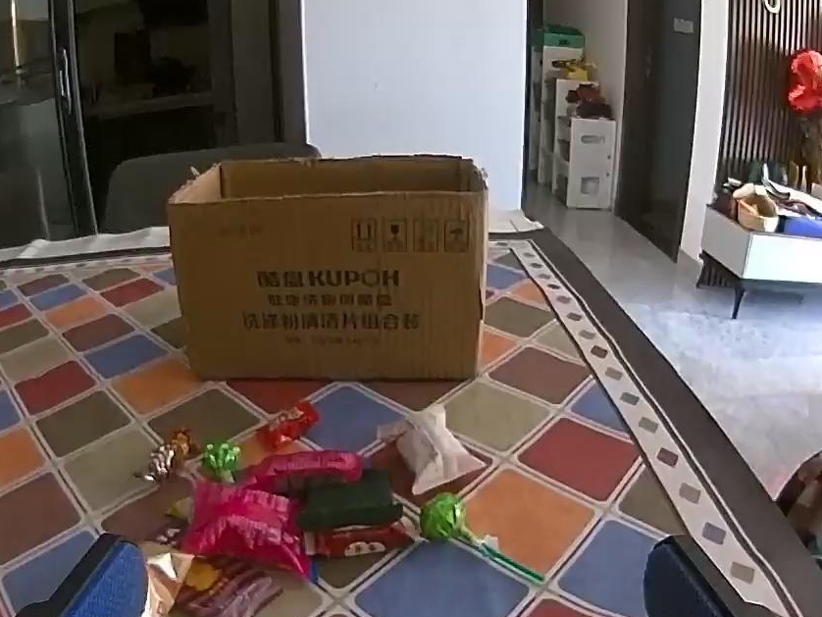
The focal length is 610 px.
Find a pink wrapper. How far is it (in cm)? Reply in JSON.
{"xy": [246, 522], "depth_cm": 29.2}
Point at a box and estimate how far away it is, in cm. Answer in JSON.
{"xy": [330, 282], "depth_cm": 42.7}
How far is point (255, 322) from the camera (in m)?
0.444
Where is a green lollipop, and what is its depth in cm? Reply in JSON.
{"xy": [444, 519], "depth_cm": 31.1}
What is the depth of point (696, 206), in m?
2.564
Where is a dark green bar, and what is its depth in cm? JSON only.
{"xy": [349, 504], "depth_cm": 29.9}
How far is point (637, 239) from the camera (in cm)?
315.6
